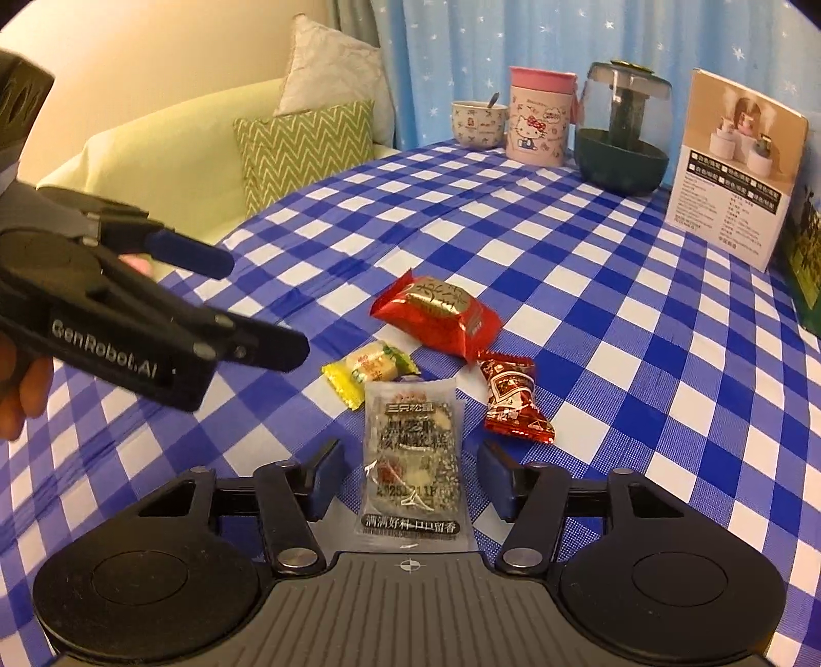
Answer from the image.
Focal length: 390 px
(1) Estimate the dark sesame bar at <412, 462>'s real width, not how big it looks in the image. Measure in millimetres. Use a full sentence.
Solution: For the dark sesame bar at <412, 462>, the width is 33 millimetres.
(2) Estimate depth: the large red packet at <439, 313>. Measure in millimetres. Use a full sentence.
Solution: From the viewpoint of this photo, the large red packet at <439, 313> is 197 millimetres away.
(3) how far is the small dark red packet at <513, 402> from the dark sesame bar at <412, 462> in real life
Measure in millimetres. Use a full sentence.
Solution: Taking depth into account, the dark sesame bar at <412, 462> and the small dark red packet at <513, 402> are 61 millimetres apart.
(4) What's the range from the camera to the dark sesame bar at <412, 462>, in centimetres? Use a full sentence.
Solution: The dark sesame bar at <412, 462> is at a depth of 13.0 centimetres.
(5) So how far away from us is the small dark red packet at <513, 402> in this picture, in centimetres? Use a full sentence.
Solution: The range from the camera to the small dark red packet at <513, 402> is 16.8 centimetres.
